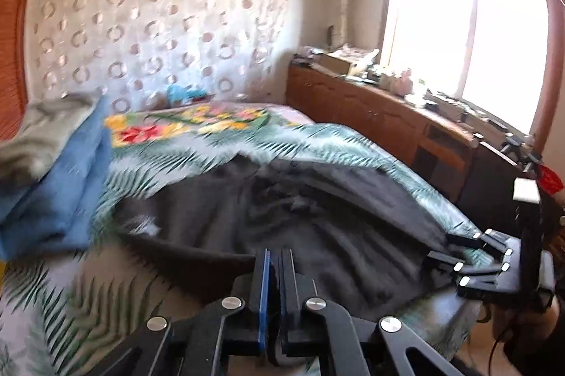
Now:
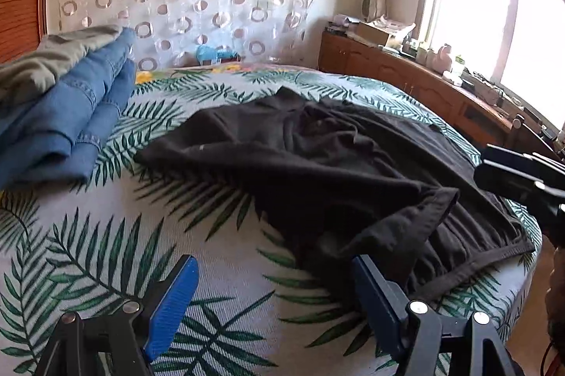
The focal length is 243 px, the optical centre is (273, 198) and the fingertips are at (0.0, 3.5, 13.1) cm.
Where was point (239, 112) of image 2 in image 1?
[200, 184]
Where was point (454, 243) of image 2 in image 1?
[380, 283]
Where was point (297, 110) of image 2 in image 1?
[250, 178]
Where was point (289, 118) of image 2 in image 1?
[243, 188]
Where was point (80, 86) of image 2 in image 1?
[70, 169]
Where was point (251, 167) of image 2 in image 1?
[208, 245]
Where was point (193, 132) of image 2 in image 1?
[162, 211]
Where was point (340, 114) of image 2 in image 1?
[286, 178]
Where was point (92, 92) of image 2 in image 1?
[80, 172]
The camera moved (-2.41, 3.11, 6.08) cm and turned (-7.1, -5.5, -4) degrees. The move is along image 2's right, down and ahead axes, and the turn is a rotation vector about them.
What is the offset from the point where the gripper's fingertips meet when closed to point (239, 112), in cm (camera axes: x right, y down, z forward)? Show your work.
Same point in image 1: (200, 184)
Lens distortion: too large to triangulate
Depth ~ 25.3 cm
Right of the camera ~ -3.8 cm
Down from the camera ~ -9.4 cm
From the fingertips = (right, down, depth) - fingertips = (-3.8, -9.4, 25.3) - (0.0, 3.5, 13.1) = (-3.8, -12.9, 12.2) cm
Would the fingertips close on that exact spot? no
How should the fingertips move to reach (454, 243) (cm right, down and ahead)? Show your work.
Same point in image 1: (380, 283)
Lens distortion: too large to triangulate
Depth ~ 15.2 cm
Right of the camera ~ 14.6 cm
Down from the camera ~ 3.6 cm
From the fingertips = (right, down, depth) - fingertips = (14.6, 3.6, 15.2) - (0.0, 3.5, 13.1) = (14.6, 0.1, 2.1) cm
Would the fingertips close on that exact spot? no
